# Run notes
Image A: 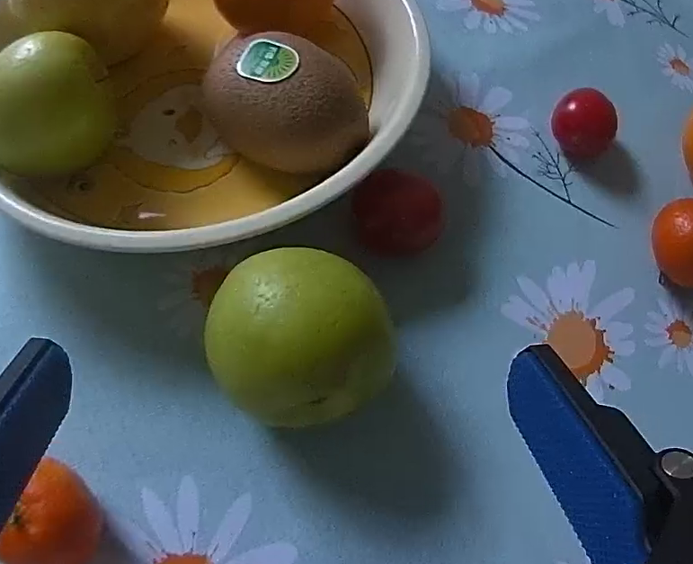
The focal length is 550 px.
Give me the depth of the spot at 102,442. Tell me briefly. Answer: Somewhere near 6.3 in.
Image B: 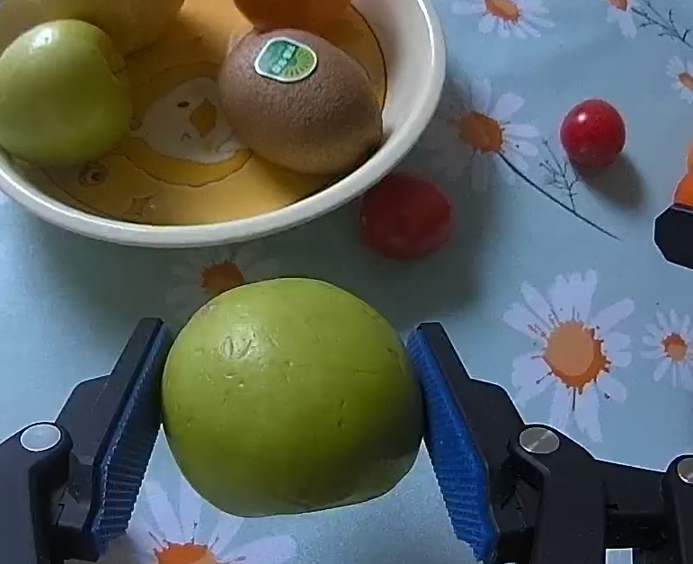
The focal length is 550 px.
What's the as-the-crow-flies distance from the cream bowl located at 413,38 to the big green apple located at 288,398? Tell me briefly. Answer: Looks like 7.0 in.
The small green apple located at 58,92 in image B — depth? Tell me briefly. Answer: Maybe 6.1 in.
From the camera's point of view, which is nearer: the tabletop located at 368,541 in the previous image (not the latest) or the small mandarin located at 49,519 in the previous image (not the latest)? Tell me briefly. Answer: The small mandarin is the nearer one.
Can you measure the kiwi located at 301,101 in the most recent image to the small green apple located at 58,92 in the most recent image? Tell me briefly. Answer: The distance is about 3.2 in.
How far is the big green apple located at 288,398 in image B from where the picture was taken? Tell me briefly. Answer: That's 3.5 in.
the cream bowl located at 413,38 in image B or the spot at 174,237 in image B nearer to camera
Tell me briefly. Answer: The spot at 174,237 in image B is closer.
